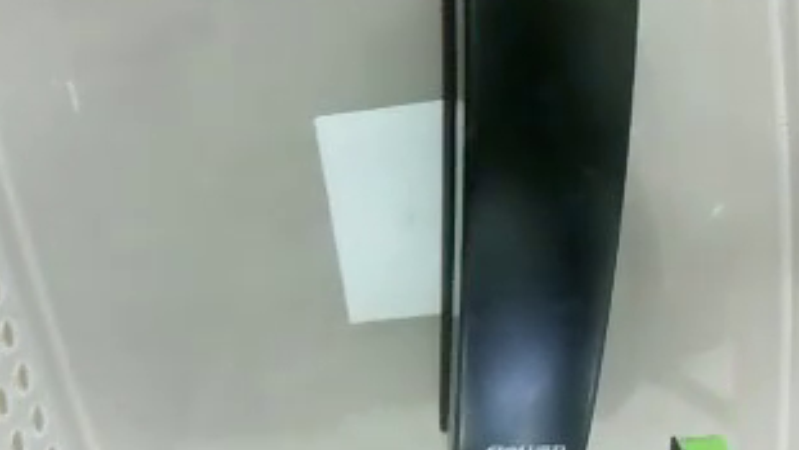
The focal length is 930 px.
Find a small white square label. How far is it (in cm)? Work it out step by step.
Position in the image: (381, 155)
Edge pixels: (378, 111), (406, 318)
Span in pixels = √((406 - 378)² + (318 - 111)²) = 209 px
Physical span ≈ 4.9 cm
Depth = focal length × physical span / span in pixels = 930 × 4.9 / 209 = 21.8 cm
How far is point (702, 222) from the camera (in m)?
0.202
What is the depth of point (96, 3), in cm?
19.8
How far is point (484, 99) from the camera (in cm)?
14.6
